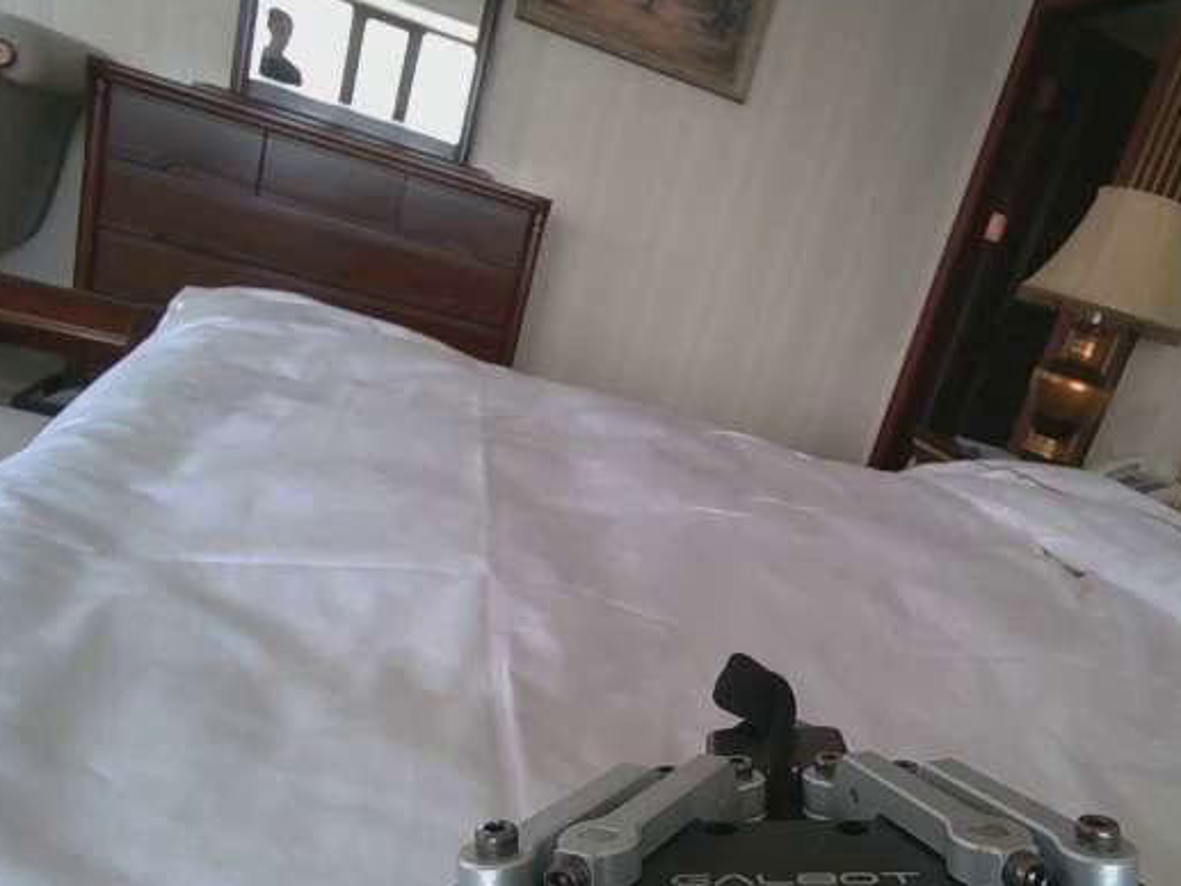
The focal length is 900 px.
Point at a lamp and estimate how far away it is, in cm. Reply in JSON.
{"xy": [1113, 275], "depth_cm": 221.1}
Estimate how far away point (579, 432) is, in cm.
102.3
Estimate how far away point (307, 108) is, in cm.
272.9
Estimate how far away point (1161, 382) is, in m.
2.43
